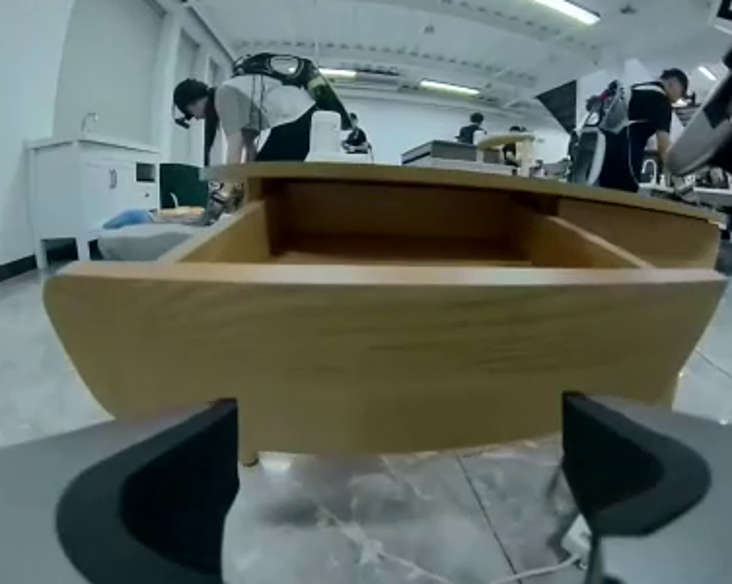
From pixel x=561, y=78, how far is pixel x=413, y=462 in m? Digits only.
5.90

Pixel x=433, y=174 is how far from the camera in m? Digits only.
0.27

Along the viewing direction, how far away is pixel x=403, y=146 in m? Digits only.
5.18

How far is pixel x=553, y=230 from me, looking through this camera in m? Digits only.
0.27

Would you say pixel x=292, y=100 or pixel x=304, y=359 is farther from the camera?
pixel x=292, y=100

i need the depth for pixel x=413, y=462
Measure in m. Digits only.
0.45

What depth would a depth sensor at the camera report for pixel x=561, y=78 in m? Digits only.
3.55

